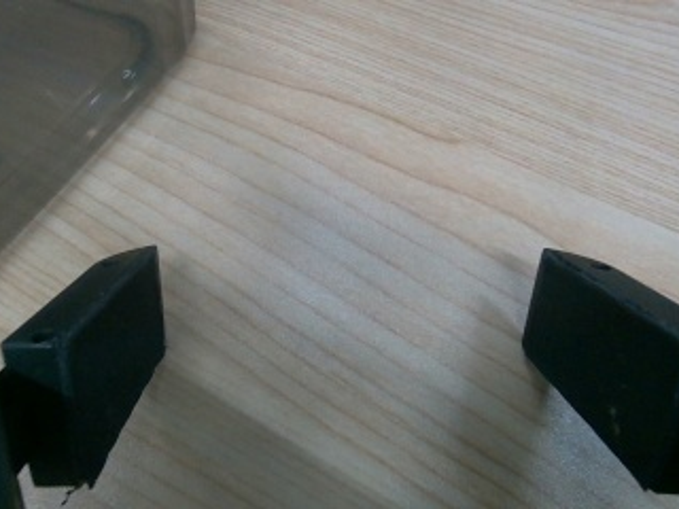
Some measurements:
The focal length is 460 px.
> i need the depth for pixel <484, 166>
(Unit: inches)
5.0
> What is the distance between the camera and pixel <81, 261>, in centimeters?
10.5
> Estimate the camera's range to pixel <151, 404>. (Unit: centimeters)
9.2
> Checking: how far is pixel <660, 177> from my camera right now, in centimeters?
13.0
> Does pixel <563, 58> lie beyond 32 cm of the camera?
no
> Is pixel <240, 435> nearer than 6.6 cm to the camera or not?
no
